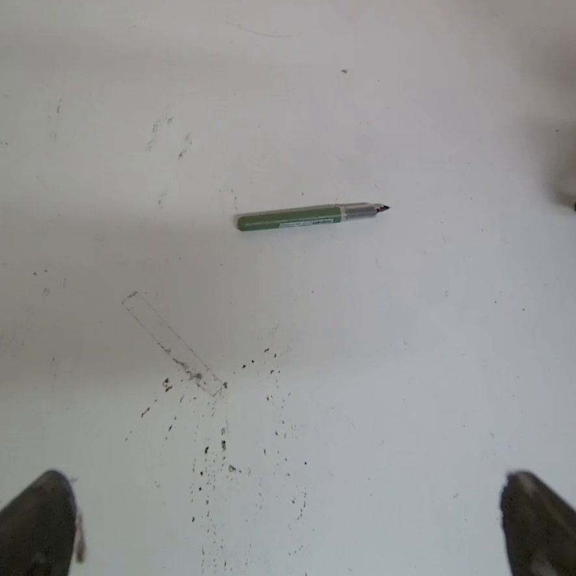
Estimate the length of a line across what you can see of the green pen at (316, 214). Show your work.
True size: about 12.2 cm
Edges: (237, 222), (388, 208)
Size in pixels = sqrt((388 - 237)^2 + (222 - 208)^2) = 152 px
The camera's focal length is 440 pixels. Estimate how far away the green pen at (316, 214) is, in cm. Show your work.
Distance from the camera = focal length * true size / size in pixels = 440 * 12.2 / 152 = 35.3 cm
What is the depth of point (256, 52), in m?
0.392
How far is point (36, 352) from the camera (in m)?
0.266
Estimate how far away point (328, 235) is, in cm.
33.7
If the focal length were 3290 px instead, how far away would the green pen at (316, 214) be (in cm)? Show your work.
Distance from the camera = focal length * true size / size in pixels = 3290 * 12.2 / 152 = 264.1 cm
